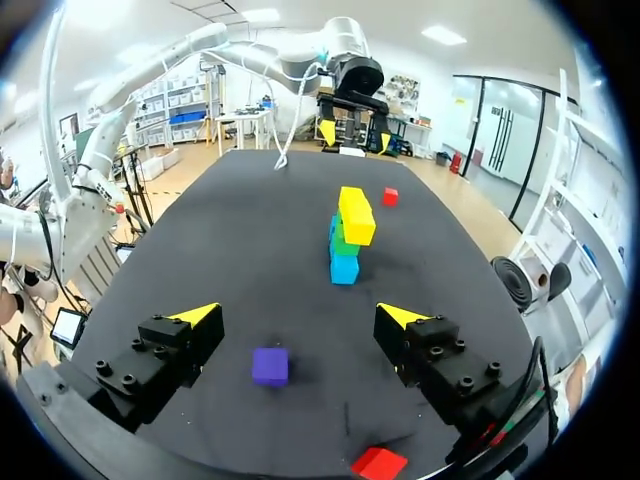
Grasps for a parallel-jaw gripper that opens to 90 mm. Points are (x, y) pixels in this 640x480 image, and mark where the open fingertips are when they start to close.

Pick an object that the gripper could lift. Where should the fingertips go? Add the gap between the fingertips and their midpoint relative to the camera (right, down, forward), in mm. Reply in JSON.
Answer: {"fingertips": [[245, 368], [299, 371]], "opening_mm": 50, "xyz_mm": [-31, 127, 163]}

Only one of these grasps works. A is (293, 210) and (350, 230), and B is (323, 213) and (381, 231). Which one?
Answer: B

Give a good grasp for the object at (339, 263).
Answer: [[324, 219], [378, 228]]

